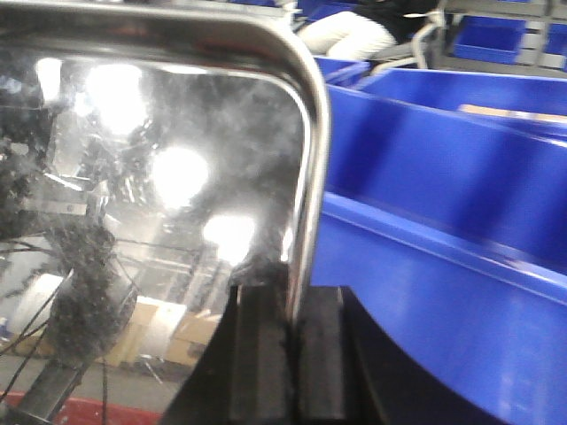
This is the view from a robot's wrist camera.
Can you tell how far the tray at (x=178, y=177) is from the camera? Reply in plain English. Around 17.8 centimeters.
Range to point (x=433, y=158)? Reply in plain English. About 62.5 centimeters.
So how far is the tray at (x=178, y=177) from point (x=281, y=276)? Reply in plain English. Roughly 6.4 centimeters.
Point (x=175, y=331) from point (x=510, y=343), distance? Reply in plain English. Around 28.7 centimeters, point to point.
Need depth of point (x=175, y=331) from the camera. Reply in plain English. The camera is 17.1 centimeters from point (x=175, y=331).
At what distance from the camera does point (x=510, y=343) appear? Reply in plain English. Roughly 34.4 centimeters.
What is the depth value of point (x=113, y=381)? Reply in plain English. It's about 18.0 centimeters away.
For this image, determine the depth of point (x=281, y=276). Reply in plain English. The depth is 14.3 centimeters.
